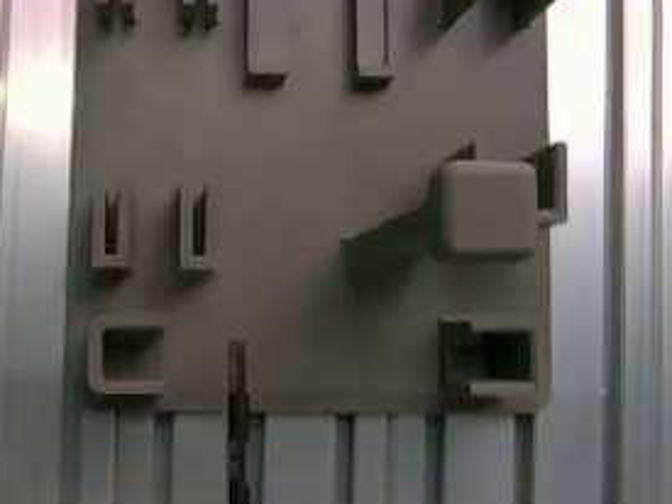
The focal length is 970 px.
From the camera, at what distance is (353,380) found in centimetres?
42.3

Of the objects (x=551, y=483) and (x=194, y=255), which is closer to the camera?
(x=194, y=255)

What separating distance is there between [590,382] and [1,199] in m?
0.27

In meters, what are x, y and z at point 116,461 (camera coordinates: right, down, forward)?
(-0.095, 0.090, 0.406)

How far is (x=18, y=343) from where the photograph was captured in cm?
40.2

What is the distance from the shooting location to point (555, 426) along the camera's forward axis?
443 millimetres

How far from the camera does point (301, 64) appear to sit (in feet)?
1.41

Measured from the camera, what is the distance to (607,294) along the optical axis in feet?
1.49

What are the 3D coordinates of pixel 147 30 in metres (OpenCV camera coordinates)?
(-0.082, -0.097, 0.420)

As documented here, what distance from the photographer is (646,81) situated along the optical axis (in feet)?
1.54

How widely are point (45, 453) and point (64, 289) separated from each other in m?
0.07

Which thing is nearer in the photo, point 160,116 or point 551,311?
point 160,116

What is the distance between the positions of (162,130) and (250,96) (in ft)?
0.14

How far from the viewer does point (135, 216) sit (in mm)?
410

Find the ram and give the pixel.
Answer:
(235,483)

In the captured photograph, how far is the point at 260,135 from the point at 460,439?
159 mm

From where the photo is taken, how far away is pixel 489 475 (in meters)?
0.44

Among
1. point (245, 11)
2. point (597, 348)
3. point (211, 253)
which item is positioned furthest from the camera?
point (597, 348)
